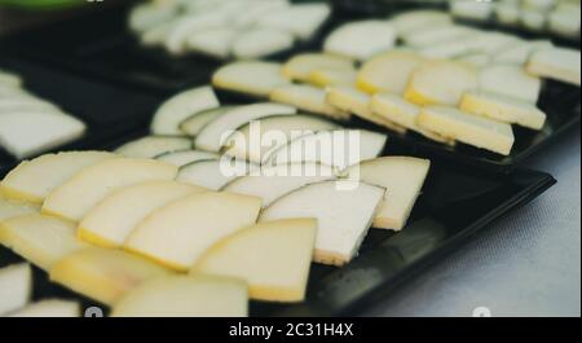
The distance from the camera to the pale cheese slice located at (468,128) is 53.5 cm.
